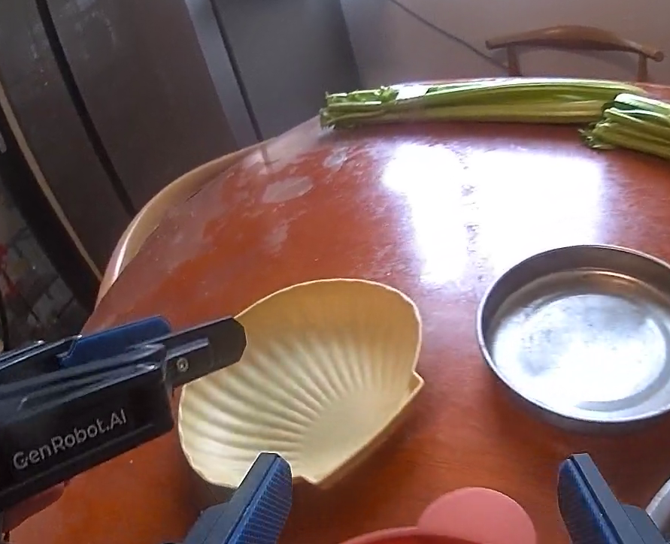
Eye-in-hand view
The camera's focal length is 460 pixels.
dist the spot at pixel (454,170) to the spot at pixel (64,145)? I need it in cm. -> approximately 124.2 cm
Camera-to-spot at pixel (138,309) range? I need it in cm. -> approximately 41.7 cm
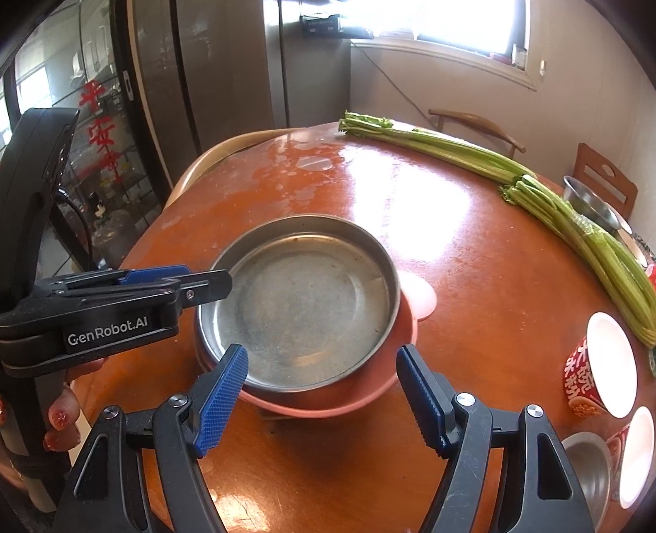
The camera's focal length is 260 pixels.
dist the spot at pixel (387,228) to the spot at pixel (436,206)? I need it in cm. -> approximately 9.6 cm
Camera-to-spot at pixel (349,67) range? I need it in cm. -> approximately 99.8 cm
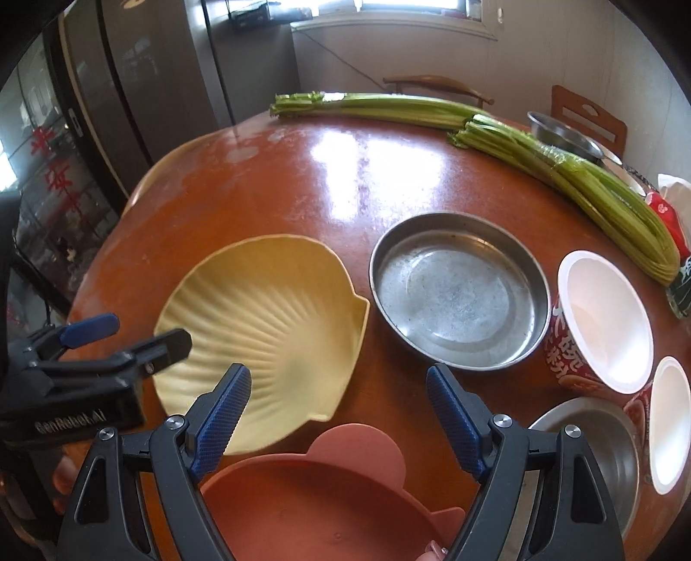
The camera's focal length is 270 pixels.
dist the spot at pixel (448,295) to the spot at pixel (464,152)? I need it in cm. -> approximately 26.5 cm
Camera-to-spot at pixel (389,485) range? I need it in cm. -> approximately 9.8 cm
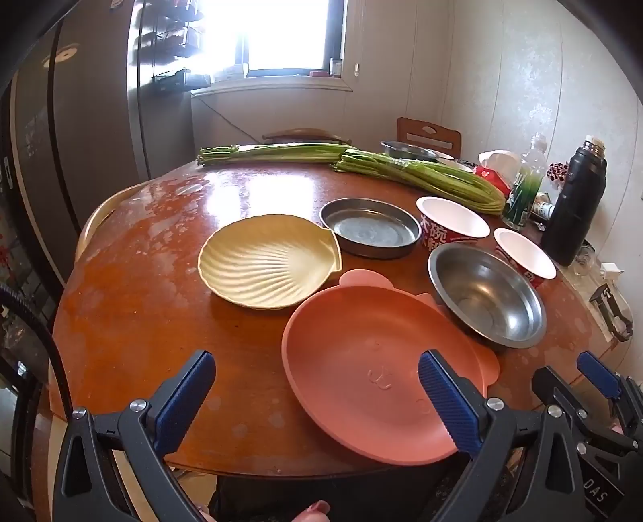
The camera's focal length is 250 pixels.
dist the spot at pixel (409,400) to the spot at pixel (476,238)? I need it in cm. -> approximately 20.6 cm
Camera-to-spot at pixel (409,400) range? I need it in cm. -> approximately 15.6 cm
